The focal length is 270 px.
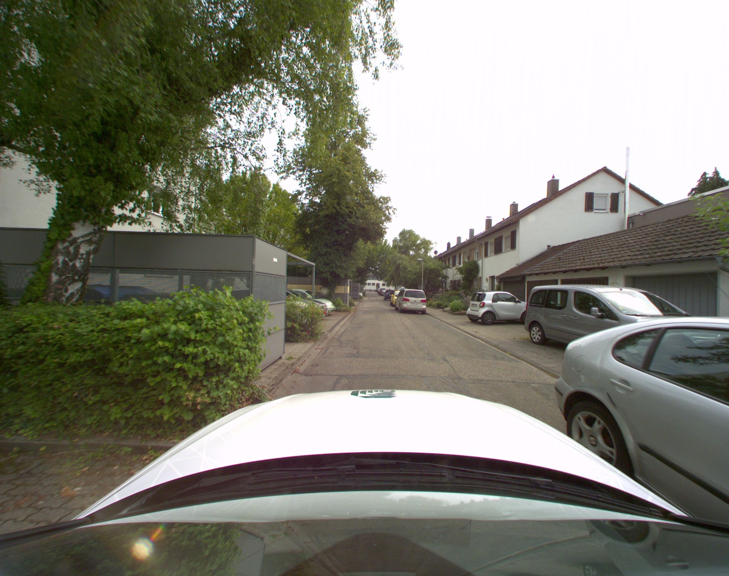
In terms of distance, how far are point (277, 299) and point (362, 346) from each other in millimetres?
2899

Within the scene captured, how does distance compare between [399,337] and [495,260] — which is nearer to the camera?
[399,337]

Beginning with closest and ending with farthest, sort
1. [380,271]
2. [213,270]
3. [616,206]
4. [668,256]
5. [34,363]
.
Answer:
[34,363] < [213,270] < [668,256] < [616,206] < [380,271]

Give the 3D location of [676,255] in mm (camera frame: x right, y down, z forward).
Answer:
(8034, -787, 7137)

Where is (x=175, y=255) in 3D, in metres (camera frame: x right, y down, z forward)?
(-3.09, -0.49, 4.33)

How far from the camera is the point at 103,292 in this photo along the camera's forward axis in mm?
4416

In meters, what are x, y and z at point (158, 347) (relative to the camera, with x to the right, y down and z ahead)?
(-2.09, 0.60, 2.70)

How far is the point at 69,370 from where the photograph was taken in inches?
108

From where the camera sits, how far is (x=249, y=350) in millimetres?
3351

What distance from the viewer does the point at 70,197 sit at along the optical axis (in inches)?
133

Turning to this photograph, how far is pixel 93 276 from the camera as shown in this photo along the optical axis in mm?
3847

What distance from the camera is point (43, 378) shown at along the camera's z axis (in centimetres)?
281

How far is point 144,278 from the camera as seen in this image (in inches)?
172

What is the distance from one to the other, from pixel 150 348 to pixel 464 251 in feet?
91.3

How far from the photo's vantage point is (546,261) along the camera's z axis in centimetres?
1415

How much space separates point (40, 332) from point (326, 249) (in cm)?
1559

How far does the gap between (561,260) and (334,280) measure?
1284 cm

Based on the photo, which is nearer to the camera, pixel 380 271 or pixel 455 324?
pixel 455 324

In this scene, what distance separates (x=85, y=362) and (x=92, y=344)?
0.19 m

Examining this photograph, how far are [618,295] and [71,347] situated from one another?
10581 millimetres

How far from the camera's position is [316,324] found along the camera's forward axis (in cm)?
821

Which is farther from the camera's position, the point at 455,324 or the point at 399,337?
the point at 455,324

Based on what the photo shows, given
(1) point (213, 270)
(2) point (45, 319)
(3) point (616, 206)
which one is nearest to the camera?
(2) point (45, 319)
